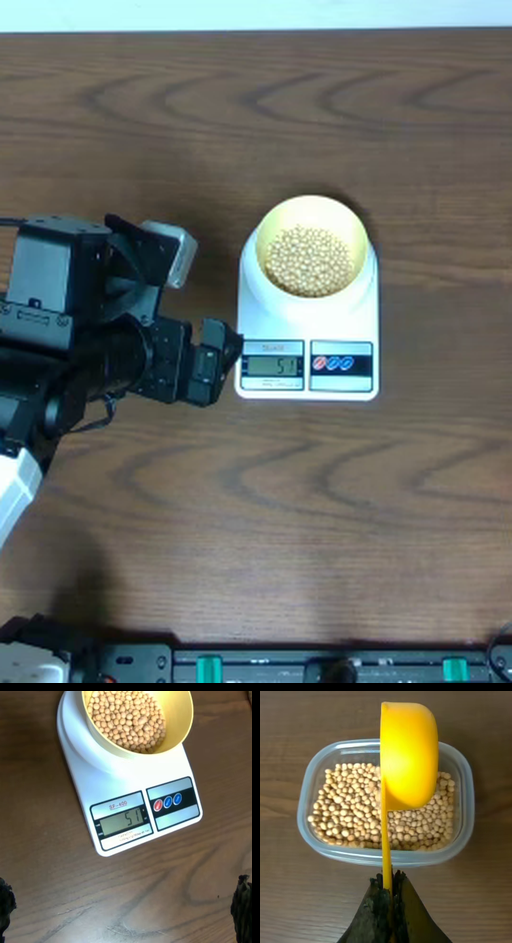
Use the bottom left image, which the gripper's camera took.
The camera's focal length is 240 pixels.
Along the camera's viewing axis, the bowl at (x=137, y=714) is 267 millimeters out.
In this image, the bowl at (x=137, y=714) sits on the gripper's right.
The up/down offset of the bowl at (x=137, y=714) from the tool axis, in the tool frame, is 55 millimeters up.
